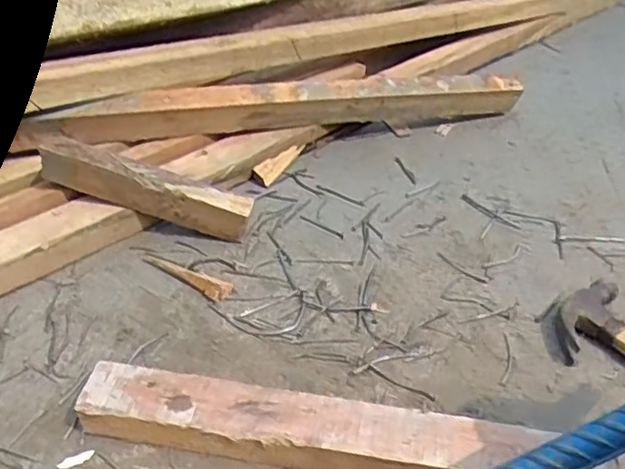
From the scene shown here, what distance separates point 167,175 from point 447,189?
40.0 centimetres

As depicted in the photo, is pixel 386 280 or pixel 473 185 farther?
pixel 473 185

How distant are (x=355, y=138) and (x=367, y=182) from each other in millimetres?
118

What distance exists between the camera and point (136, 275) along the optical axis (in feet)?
2.535

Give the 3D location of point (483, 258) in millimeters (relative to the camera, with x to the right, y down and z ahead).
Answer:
(216, 30, 815)

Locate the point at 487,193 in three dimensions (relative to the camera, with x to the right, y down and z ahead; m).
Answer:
(0.253, -0.059, 0.929)

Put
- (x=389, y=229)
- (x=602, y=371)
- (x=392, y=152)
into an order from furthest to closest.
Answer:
(x=392, y=152)
(x=389, y=229)
(x=602, y=371)

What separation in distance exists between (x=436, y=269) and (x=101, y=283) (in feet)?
1.322

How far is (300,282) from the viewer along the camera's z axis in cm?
77.1

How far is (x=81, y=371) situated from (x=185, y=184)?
0.811ft

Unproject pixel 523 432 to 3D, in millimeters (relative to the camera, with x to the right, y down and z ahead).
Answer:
(183, 172, 561)

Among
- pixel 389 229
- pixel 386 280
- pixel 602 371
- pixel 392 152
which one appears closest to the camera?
pixel 602 371

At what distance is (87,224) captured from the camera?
2.563ft

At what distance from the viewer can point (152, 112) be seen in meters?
0.856

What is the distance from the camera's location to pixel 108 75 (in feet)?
2.743

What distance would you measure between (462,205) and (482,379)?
0.303 metres

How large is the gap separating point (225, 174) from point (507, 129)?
472 mm

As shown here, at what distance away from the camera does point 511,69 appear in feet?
3.820

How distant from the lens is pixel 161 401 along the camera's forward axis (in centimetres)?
58.1

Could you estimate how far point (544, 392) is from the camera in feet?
2.132

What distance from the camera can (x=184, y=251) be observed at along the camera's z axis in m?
0.811

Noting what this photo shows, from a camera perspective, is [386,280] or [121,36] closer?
[386,280]

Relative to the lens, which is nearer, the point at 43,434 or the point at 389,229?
the point at 43,434
